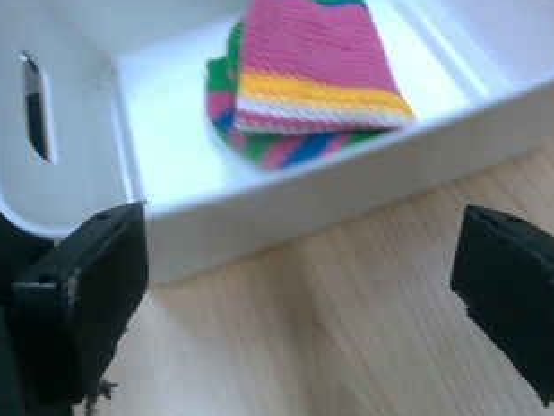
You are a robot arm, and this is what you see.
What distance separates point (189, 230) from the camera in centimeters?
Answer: 14.3 cm
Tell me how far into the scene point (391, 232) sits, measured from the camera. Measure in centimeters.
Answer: 21.4 cm
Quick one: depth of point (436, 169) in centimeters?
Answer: 18.8 cm
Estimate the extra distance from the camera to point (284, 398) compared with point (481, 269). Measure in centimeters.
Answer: 9.8 cm
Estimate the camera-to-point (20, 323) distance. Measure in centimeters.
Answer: 6.2 cm
